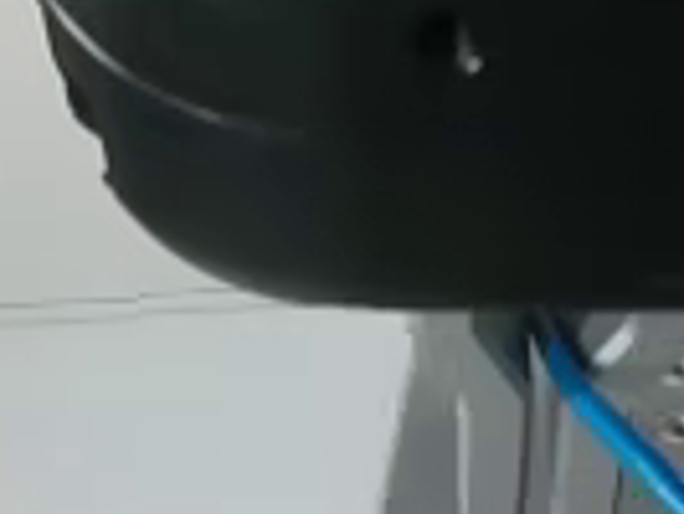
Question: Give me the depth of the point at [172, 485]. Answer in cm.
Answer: 140.1 centimetres

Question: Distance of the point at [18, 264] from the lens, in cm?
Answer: 162.9 centimetres

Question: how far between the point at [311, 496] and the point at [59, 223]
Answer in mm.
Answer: 426 millimetres

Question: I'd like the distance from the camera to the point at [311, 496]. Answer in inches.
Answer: 53.3 inches

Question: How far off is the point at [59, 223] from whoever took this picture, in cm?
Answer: 159.5 centimetres

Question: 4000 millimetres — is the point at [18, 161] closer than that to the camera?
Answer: yes

